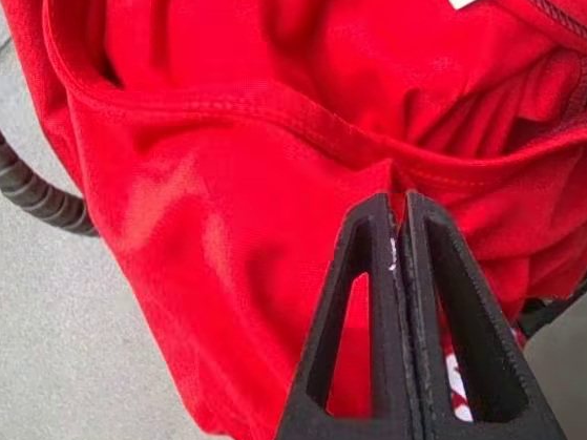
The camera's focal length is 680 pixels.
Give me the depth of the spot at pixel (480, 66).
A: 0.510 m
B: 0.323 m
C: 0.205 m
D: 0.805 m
C

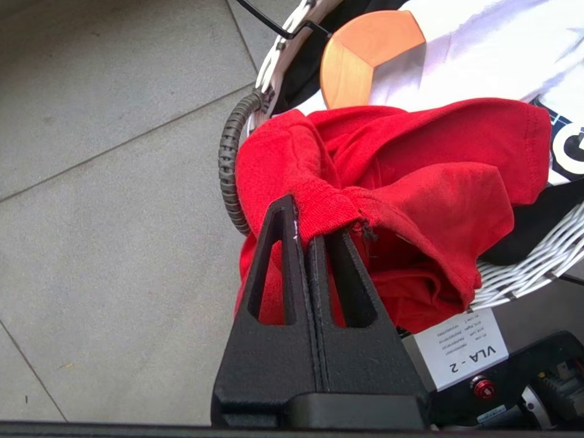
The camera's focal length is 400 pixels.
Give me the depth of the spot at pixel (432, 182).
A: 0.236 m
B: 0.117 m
A

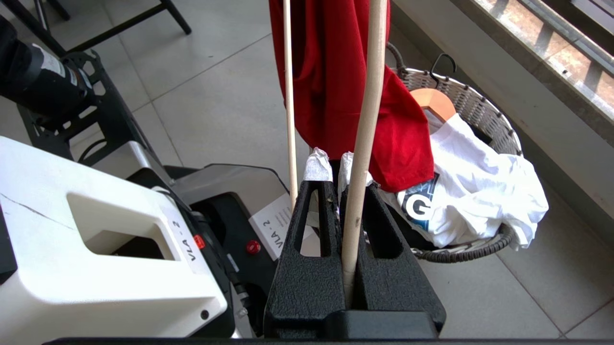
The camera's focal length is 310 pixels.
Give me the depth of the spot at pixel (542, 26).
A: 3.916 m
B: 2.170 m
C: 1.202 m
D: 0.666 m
D

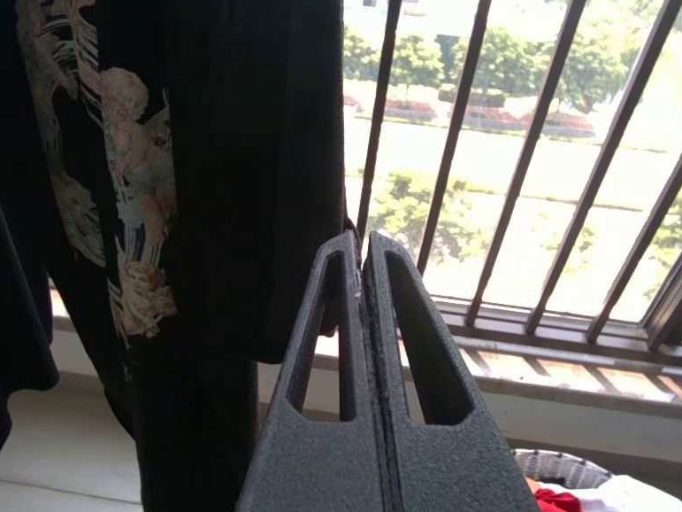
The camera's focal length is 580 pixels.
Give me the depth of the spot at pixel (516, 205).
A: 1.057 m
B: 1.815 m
A

